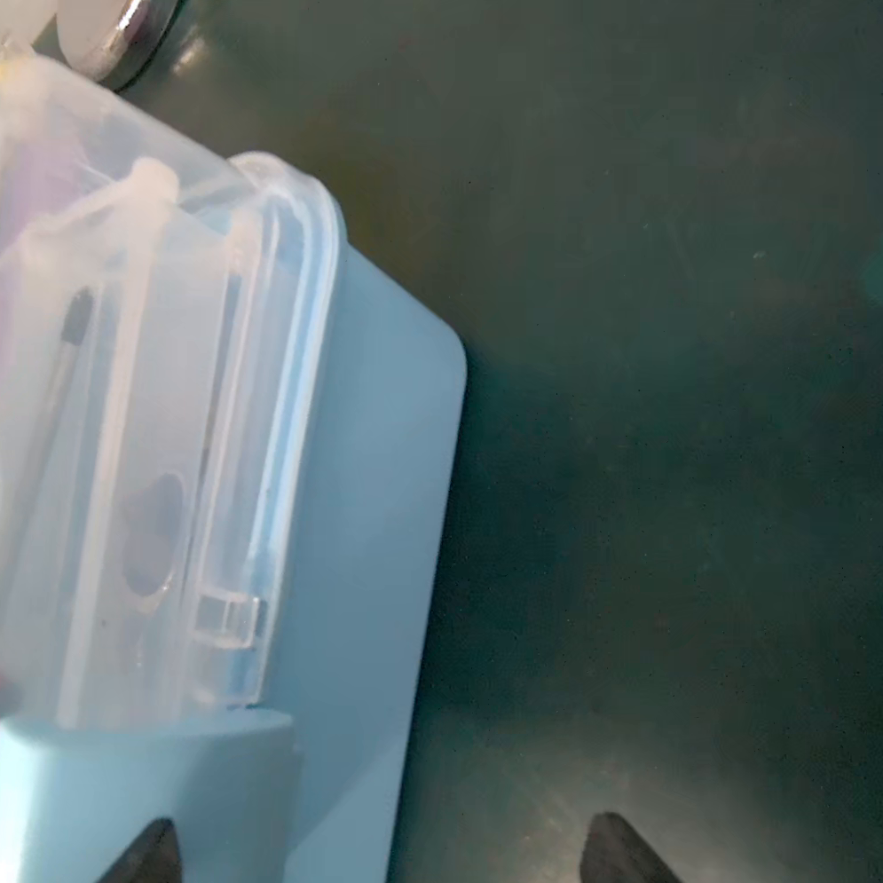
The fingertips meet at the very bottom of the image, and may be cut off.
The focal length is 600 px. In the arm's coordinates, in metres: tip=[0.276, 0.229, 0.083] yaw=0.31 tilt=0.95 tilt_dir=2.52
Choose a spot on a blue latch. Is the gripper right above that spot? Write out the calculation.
Blue latch: pixel (139, 788)
Where the gripper would land: (551, 798)
Error right in the image: about -0.026 m
Error up in the image: about 0.009 m
Image right, in the arm's axes = (cos(yaw), sin(yaw)) = (cos(0.31), sin(0.31)) = (0.952, 0.305)
Image up, in the arm's axes = (-sin(yaw), cos(yaw)) = (-0.305, 0.952)
Move = error right * image right + error up * image up = -0.026 * (0.952, 0.305) + 0.009 * (-0.305, 0.952) = (-0.027, 0.001) m
New position = tip + move = (0.276, 0.229) + (-0.027, 0.001) = (0.249, 0.230) m
Length of the move = sqrt((-0.027)^2 + 0.001^2) = 0.027 m
Lined up (within 0.02 m)? 0.027 >= 0.02, so no
